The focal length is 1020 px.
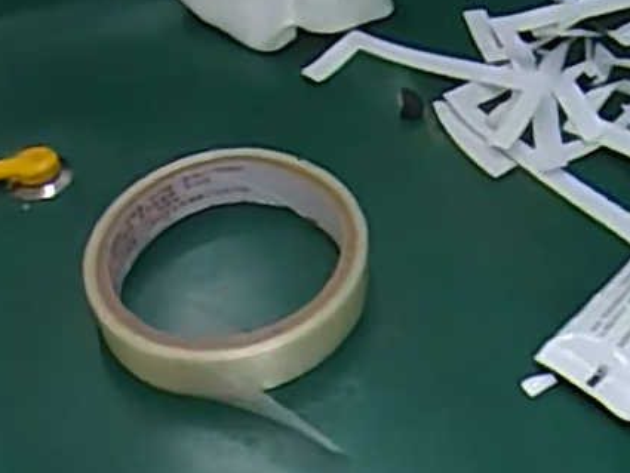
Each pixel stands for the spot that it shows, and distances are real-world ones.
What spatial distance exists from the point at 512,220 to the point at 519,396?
0.242 feet

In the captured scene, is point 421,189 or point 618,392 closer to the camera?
point 618,392

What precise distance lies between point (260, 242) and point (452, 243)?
0.073m

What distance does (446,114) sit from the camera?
409mm

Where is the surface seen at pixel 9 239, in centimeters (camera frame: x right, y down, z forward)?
(-11.6, 0.1, 39.6)

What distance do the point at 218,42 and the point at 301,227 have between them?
0.113 m

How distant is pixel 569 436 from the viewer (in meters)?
0.308

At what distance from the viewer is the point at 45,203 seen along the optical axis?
0.396 metres

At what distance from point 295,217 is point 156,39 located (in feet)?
0.416

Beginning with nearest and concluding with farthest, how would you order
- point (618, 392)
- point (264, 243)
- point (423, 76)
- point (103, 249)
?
point (618, 392)
point (103, 249)
point (264, 243)
point (423, 76)

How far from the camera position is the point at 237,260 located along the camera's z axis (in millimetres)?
387

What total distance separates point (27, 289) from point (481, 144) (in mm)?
184

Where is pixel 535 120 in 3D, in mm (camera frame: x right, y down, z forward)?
(86, -45, 394)

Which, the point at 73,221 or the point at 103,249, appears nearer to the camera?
the point at 103,249

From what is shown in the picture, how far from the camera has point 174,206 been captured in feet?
1.227

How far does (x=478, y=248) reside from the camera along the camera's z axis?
359mm

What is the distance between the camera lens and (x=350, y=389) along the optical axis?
0.326 meters

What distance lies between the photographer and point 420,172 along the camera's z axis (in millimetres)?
396

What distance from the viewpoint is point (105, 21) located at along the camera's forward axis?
1.510 ft

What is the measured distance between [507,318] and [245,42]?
0.591ft

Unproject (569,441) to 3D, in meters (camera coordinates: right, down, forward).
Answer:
(0.076, 0.061, 0.308)

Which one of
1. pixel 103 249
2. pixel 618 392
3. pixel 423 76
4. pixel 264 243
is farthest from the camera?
pixel 423 76

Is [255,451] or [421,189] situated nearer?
[255,451]
